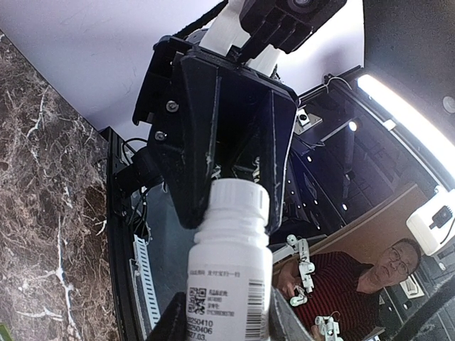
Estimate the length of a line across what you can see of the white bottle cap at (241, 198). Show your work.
Real size ≈ 2.4 cm
Opposite edges: (211, 190), (268, 206)
Size in pixels = √((268 - 211)² + (206 - 190)²) = 59 px
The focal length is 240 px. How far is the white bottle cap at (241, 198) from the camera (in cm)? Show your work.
Depth = focal length · real size / size in pixels = 240 · 2.4 / 59 = 9.8 cm
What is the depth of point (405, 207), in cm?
210.0
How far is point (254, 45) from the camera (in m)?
0.117
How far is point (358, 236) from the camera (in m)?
2.195
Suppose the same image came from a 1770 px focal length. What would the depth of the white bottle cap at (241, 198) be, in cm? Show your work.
Depth = focal length · real size / size in pixels = 1770 · 2.4 / 59 = 72.0 cm
